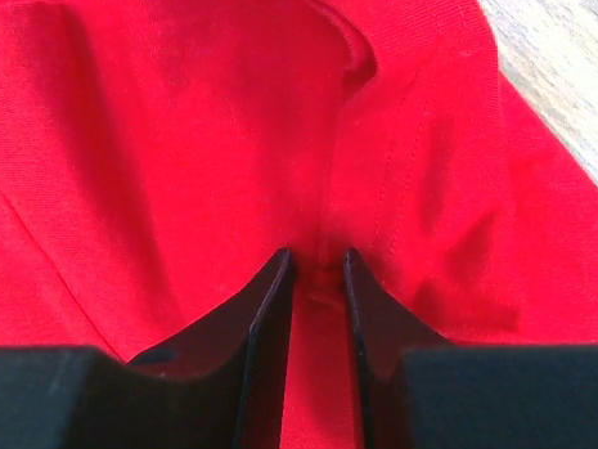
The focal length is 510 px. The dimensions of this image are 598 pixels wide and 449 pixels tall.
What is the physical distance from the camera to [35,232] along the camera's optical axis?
17.0cm

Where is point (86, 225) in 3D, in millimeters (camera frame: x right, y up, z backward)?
(-66, 0, -163)

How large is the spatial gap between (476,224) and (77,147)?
0.402 ft

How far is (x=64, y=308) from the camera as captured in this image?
175 millimetres

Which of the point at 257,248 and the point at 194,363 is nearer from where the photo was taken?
the point at 194,363

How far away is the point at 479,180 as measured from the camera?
0.438ft

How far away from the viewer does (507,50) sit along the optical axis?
13.3cm

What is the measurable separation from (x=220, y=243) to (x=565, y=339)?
0.340 ft

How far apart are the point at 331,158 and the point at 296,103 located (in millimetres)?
20

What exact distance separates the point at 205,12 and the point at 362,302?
0.10 m

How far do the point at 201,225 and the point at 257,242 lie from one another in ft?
0.06

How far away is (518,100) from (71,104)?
134mm

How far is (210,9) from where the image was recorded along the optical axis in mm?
145

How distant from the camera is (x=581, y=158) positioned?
5.27 inches

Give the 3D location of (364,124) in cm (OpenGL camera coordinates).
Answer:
(1.8, 2.8, -13.9)

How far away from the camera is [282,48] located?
14.6 cm

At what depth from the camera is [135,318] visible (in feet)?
0.54

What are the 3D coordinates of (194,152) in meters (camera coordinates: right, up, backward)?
(-0.031, 0.022, -0.155)

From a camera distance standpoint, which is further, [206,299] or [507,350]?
[206,299]

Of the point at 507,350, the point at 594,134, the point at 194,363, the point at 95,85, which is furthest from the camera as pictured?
the point at 95,85

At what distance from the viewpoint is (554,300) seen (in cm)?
13.7

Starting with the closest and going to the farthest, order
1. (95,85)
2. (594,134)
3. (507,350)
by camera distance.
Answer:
(507,350), (594,134), (95,85)

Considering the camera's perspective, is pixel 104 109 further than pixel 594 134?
Yes
